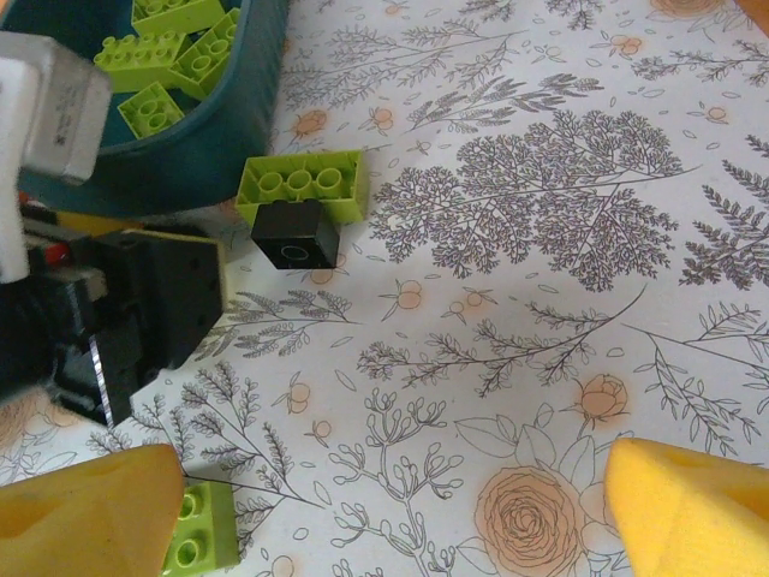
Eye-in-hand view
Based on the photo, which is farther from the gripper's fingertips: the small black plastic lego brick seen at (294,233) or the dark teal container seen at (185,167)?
dark teal container

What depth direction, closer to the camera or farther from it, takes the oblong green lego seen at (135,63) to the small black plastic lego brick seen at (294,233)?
closer

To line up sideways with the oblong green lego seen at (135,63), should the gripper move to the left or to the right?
left

